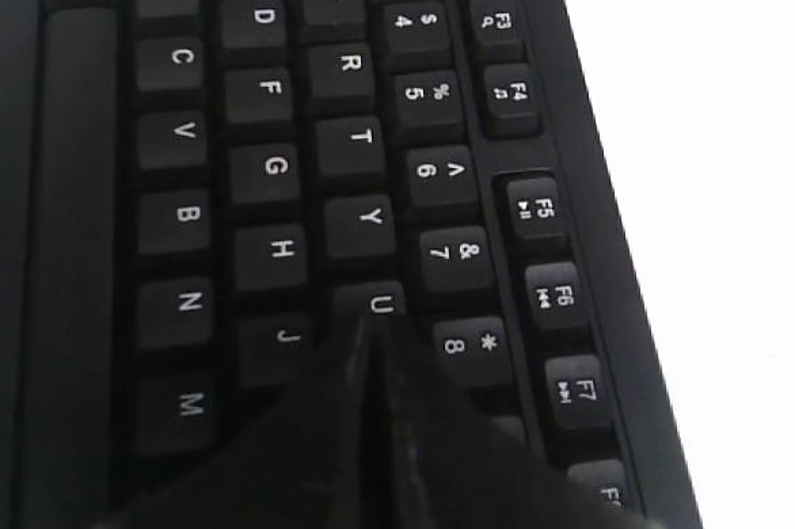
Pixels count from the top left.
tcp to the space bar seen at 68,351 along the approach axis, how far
About 1.0 centimetres.
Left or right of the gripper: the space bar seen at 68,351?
Left.
